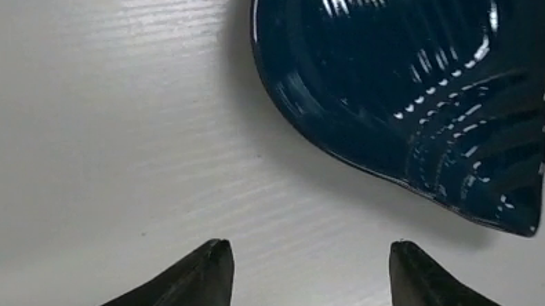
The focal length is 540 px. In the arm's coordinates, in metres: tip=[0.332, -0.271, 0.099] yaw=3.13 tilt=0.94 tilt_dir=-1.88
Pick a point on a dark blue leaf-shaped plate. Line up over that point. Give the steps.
Dark blue leaf-shaped plate: at (403, 11)
Spot straight below the gripper: (235, 227)
Offset right in the picture ≈ 0.070 m
Offset up in the picture ≈ 0.095 m
Picture right, in the arm's axes = (cos(yaw), sin(yaw)) = (cos(3.13), sin(3.13)) = (-1.000, 0.012)
Picture up, in the arm's axes = (-sin(yaw), cos(yaw)) = (-0.012, -1.000)
Move = offset right × picture right + offset up × picture up = 0.070 × (-1.000, 0.012) + 0.095 × (-0.012, -1.000) = (-0.071, -0.094) m
Target = tip + move = (0.332, -0.271) + (-0.071, -0.094) = (0.261, -0.365) m
Length of the move = √((-0.071)² + (-0.094)²) = 0.118 m
Lined up to begin with (within 0.02 m)? 0.118 ≥ 0.02, so no
